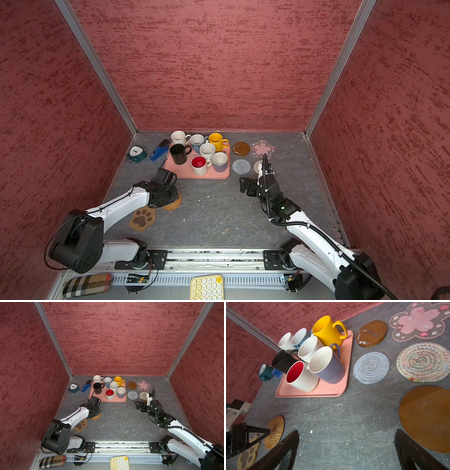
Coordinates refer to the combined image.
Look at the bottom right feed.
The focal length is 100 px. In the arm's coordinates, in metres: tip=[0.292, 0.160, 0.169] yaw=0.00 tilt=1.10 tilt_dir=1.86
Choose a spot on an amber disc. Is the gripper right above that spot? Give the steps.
Amber disc: pixel (437, 419)
Spot straight below the gripper: (379, 440)
Gap right in the picture ≈ 0.110 m
Gap up in the picture ≈ 0.030 m
Picture right, in the arm's axes = (cos(yaw), sin(yaw)) = (cos(0.00), sin(0.00)) = (1.000, 0.000)
Picture up, in the arm's axes = (-sin(yaw), cos(yaw)) = (0.000, 1.000)
Move = gap right · picture right + gap up · picture up = 0.110 · (1.000, 0.000) + 0.030 · (0.000, 1.000) = (0.110, 0.030) m
Goal = tip + move = (0.292, 0.160) + (0.110, 0.030) = (0.402, 0.190) m
Length of the move = √(0.110² + 0.030²) = 0.114 m
Lined up (within 0.02 m)? 0.114 ≥ 0.02, so no
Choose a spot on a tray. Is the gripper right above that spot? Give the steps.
Tray: pixel (311, 394)
Spot straight below the gripper: (379, 440)
Gap right in the picture ≈ -0.219 m
Gap up in the picture ≈ 0.145 m
Picture right, in the arm's axes = (cos(yaw), sin(yaw)) = (cos(0.00), sin(0.00)) = (1.000, 0.000)
Picture up, in the arm's axes = (-sin(yaw), cos(yaw)) = (0.000, 1.000)
Move = gap right · picture right + gap up · picture up = -0.219 · (1.000, 0.000) + 0.145 · (0.000, 1.000) = (-0.219, 0.145) m
Goal = tip + move = (0.292, 0.160) + (-0.219, 0.145) = (0.073, 0.305) m
Length of the move = √((-0.219)² + 0.145²) = 0.263 m
Lined up (within 0.02 m)? 0.263 ≥ 0.02, so no
